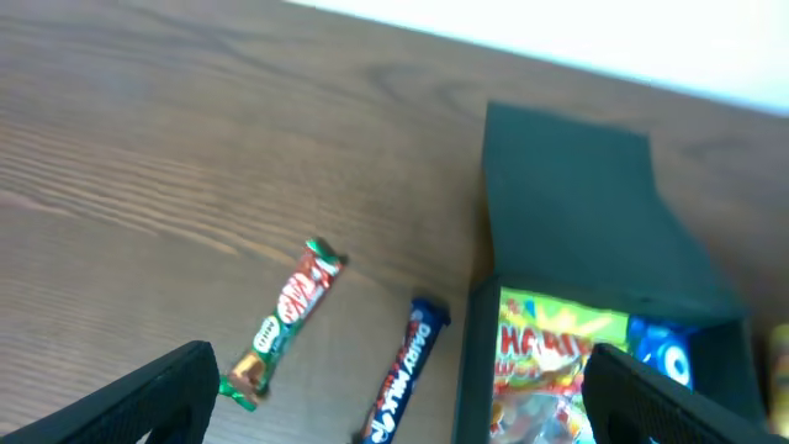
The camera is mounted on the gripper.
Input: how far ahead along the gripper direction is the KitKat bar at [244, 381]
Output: approximately 14.7 centimetres
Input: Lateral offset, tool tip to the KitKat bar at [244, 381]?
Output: left by 11.6 centimetres
